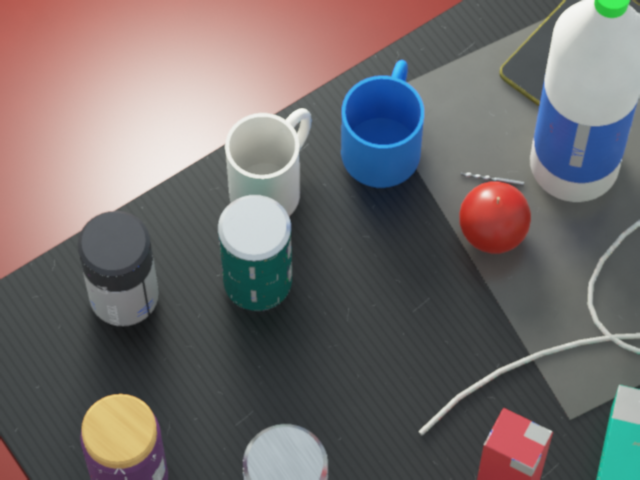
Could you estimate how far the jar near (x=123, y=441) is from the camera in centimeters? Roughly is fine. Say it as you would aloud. one hundred eighty-nine centimetres
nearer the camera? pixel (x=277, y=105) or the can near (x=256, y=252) the can near (x=256, y=252)
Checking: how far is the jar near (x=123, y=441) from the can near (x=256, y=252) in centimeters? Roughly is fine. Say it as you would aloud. twenty-two centimetres
